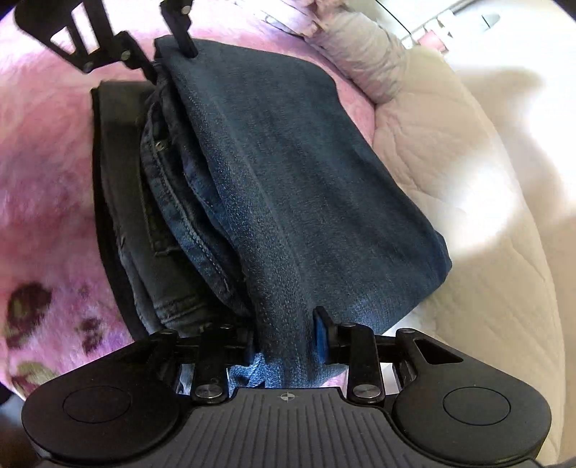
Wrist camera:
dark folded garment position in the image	(108, 173)
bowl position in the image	can't see any bowl
